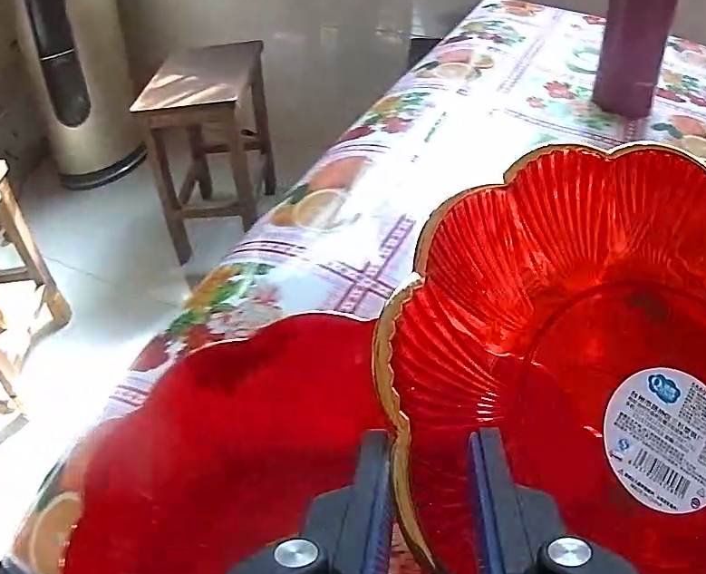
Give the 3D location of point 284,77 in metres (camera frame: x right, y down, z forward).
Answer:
(-0.234, -0.669, 1.707)

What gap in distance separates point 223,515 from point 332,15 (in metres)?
1.557

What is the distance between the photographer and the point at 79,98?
1612mm

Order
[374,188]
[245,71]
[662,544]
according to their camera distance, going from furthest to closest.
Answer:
1. [245,71]
2. [374,188]
3. [662,544]

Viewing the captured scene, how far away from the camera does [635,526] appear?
0.127 metres

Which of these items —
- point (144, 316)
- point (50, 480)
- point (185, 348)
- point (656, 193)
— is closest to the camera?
point (656, 193)

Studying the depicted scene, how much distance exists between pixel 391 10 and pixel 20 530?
1.499 m

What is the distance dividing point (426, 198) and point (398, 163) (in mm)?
42

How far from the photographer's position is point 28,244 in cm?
118.4

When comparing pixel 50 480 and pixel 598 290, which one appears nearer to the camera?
pixel 598 290

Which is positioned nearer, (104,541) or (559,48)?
(104,541)

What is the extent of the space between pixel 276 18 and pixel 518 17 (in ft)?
3.749

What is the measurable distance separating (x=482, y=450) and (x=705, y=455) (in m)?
0.085

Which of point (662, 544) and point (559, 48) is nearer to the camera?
point (662, 544)

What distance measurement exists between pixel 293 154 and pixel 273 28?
419mm

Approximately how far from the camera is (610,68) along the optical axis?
446 mm

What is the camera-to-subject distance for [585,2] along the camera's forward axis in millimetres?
1153

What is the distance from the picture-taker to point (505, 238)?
0.528 ft

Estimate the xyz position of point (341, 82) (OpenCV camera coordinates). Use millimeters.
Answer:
(-48, -623, 1641)

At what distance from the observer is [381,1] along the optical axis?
1.404 metres

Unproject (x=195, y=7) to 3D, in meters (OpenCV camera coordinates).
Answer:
(-0.549, -0.919, 1.649)

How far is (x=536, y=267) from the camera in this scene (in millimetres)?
162

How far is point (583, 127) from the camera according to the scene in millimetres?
444
